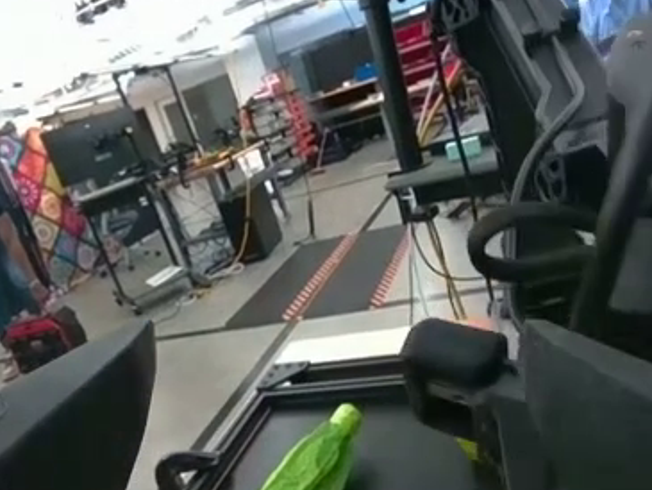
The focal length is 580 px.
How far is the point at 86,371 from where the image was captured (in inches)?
3.10

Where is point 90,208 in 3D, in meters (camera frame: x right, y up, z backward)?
(-1.630, 0.253, -3.879)

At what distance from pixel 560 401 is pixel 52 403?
7.6 centimetres

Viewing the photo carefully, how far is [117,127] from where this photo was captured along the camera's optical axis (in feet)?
12.93

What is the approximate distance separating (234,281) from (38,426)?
4058 mm

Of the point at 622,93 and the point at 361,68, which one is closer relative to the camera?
the point at 622,93

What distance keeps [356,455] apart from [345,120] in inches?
188.35

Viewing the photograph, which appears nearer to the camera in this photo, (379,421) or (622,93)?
(622,93)

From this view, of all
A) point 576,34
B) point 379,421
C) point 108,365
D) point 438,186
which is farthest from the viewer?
point 438,186

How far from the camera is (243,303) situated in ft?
11.80

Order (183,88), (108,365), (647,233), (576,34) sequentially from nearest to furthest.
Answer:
(108,365) → (647,233) → (576,34) → (183,88)

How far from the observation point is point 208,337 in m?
3.25

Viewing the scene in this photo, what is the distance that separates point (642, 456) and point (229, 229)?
167.44 inches

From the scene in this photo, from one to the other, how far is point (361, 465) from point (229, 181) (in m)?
3.95

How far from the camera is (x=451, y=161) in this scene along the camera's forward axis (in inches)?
43.62

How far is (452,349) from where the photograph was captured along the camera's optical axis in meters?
0.23

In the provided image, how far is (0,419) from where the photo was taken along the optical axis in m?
0.06

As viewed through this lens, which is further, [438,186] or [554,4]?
[438,186]

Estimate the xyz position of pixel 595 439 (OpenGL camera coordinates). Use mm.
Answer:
(39, -28, -87)

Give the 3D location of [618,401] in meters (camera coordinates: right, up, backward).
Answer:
(0.040, -0.021, -0.082)

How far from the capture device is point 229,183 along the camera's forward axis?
4.38 metres

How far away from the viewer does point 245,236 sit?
427.2cm

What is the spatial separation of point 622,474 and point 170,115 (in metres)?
5.08
